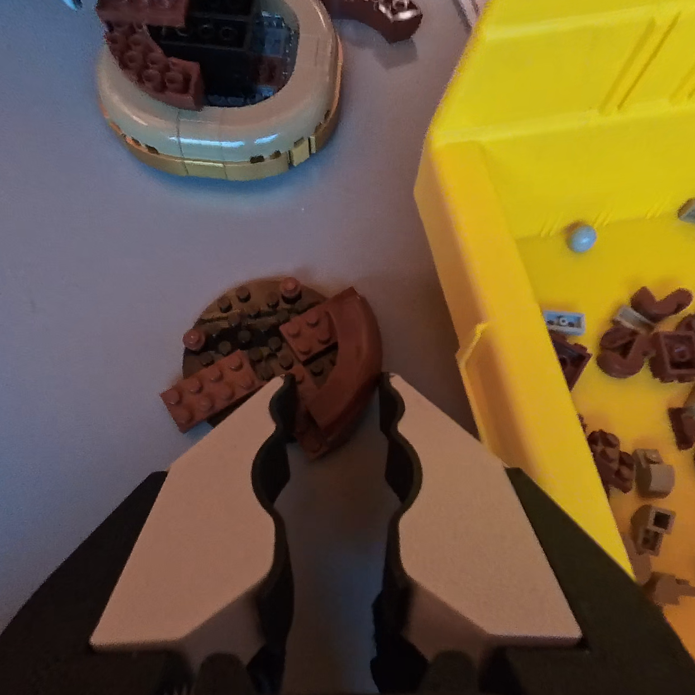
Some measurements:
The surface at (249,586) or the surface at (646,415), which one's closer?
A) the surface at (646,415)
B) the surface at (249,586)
B
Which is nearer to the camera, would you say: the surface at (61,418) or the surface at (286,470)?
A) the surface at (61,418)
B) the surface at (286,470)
B
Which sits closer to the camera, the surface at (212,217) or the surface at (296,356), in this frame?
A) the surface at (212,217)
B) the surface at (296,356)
B
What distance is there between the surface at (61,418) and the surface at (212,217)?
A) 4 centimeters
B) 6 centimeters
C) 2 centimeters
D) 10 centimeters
D
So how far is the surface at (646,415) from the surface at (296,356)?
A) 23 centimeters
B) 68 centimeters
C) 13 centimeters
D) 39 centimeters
C
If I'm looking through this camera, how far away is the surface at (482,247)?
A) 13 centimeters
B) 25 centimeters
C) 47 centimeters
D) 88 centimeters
A
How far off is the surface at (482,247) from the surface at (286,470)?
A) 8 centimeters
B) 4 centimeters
A
